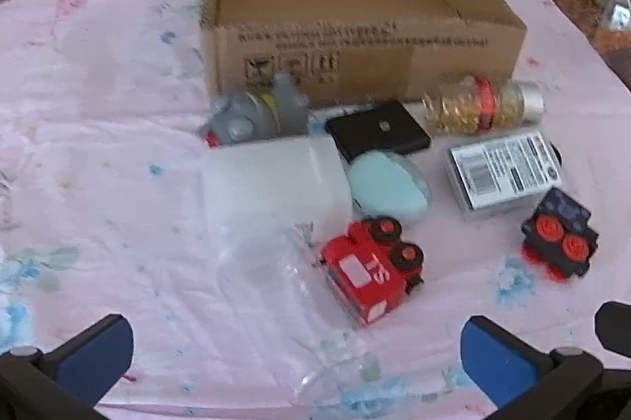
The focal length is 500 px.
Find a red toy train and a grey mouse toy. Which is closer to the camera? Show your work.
Red toy train: pixel (372, 266), depth: about 26.8 cm
Grey mouse toy: pixel (241, 118), depth: about 32.7 cm
Comparison: 26.8 < 32.7
Answer: red toy train
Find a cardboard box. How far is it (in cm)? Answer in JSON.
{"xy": [395, 23], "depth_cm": 33.7}
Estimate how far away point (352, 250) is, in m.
0.275
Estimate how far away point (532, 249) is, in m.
0.303
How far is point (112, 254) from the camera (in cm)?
29.4
